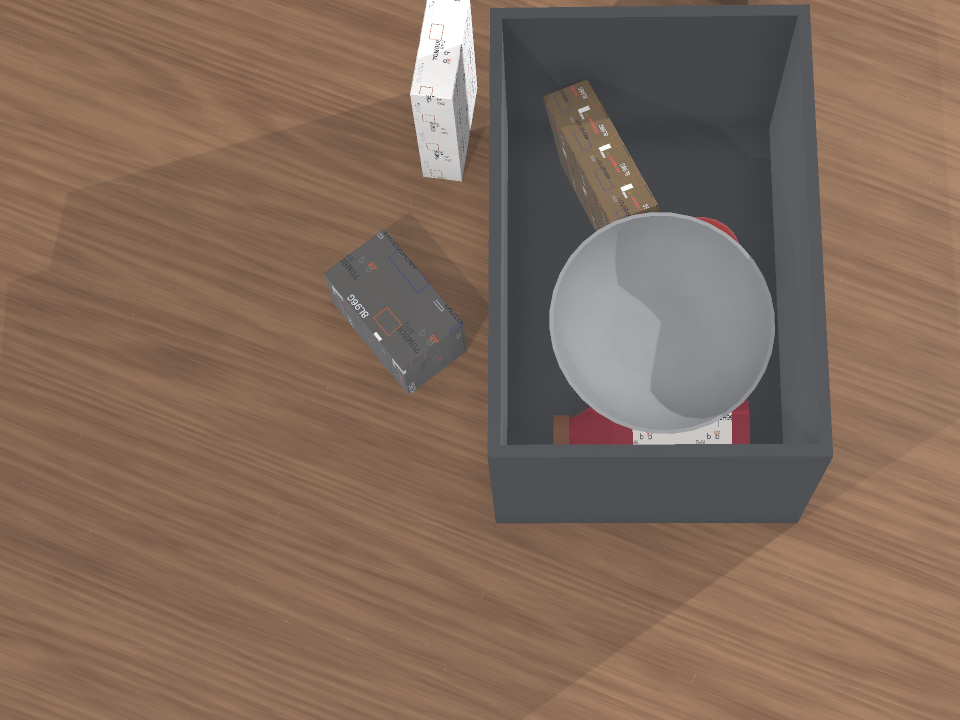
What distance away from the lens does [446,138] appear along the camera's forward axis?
1.68m

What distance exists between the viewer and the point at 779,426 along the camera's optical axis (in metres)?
1.68

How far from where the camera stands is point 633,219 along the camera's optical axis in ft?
5.01

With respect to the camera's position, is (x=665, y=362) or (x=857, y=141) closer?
(x=665, y=362)

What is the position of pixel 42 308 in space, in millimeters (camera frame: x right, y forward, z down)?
(-396, 1738, -47)

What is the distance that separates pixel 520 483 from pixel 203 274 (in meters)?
0.40

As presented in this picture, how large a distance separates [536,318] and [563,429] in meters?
0.13

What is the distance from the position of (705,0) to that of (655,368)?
17.40 inches

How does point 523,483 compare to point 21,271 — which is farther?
point 21,271

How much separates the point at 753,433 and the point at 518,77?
1.219 ft

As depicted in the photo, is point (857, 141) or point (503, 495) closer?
point (503, 495)

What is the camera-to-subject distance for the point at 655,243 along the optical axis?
1.55 metres

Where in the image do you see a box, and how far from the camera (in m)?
[596, 157], 1.593 m

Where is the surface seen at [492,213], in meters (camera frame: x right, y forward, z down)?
(0.010, 1.514, -0.116)

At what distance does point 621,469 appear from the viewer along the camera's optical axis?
148.5 cm

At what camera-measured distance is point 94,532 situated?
1.67 meters

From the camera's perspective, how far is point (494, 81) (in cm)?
154.9

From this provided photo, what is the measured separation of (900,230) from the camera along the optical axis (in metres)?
1.73
